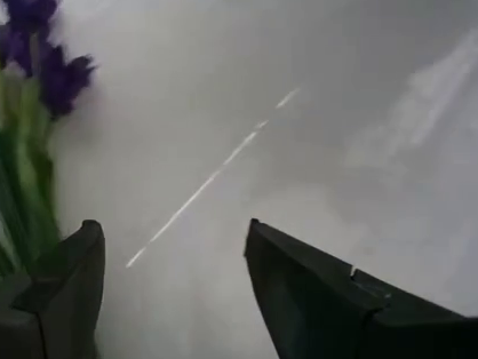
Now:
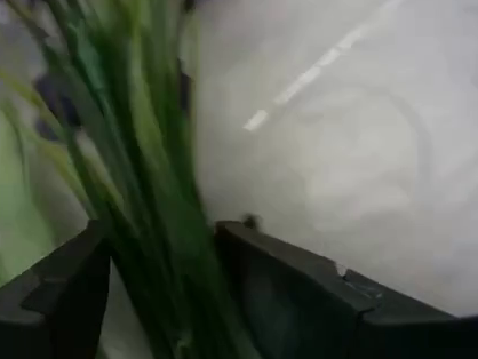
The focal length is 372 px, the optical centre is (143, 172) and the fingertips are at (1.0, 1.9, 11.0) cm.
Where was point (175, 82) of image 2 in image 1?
[45, 162]
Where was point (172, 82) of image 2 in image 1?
[43, 161]
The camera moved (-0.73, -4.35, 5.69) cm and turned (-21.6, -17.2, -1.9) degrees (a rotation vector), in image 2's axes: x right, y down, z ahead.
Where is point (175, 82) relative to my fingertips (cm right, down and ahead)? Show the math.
Same point in image 1: (45, 162)
Lens distortion: small
Without the rotation = (45, 162) rotated by (21.6, 17.2, 1.9) degrees = (160, 13)
Parallax in y = 13 - 82 = -69 px
Pixels from centre = 13 - 172 = -159 px
Depth = (focal length * move down - pixels from centre * move ahead) / parallax = (372 * (-4.35) - (-159) * 5.69) / (-69) = (-1618.2 - (-904.71)) / (-69) = -713.49 / (-69) = 10.3 cm
Right of the camera = (x - centre x) * depth / focal length = (175 - 143) * 10.3 / 372 = 0.9 cm
Down from the camera = (y - centre y) * depth / focal length = (82 - 172) * 10.3 / 372 = -2.5 cm
From the fingertips = (right, down, depth) - fingertips = (0.9, -2.5, 10.3) - (1.0, 1.9, 11.0) = (-0.1, -4.4, -0.7) cm
Is that point where the fingertips would close? no
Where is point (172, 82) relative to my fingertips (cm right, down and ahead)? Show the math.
Same point in image 1: (43, 161)
Lens distortion: small
Without the rotation = (43, 161) rotated by (21.6, 17.2, 1.9) degrees = (158, 12)
Parallax in y = 12 - 82 = -70 px
Pixels from centre = 12 - 172 = -160 px
Depth = (focal length * move down - pixels from centre * move ahead) / parallax = (372 * (-4.35) - (-160) * 5.69) / (-70) = (-1618.2 - (-910.4)) / (-70) = -707.8 / (-70) = 10.1 cm
Right of the camera = (x - centre x) * depth / focal length = (172 - 143) * 10.1 / 372 = 0.8 cm
Down from the camera = (y - centre y) * depth / focal length = (82 - 172) * 10.1 / 372 = -2.4 cm
From the fingertips = (right, down, depth) - fingertips = (0.8, -2.4, 10.1) - (1.0, 1.9, 11.0) = (-0.2, -4.3, -0.9) cm
Is that point where the fingertips would close? no
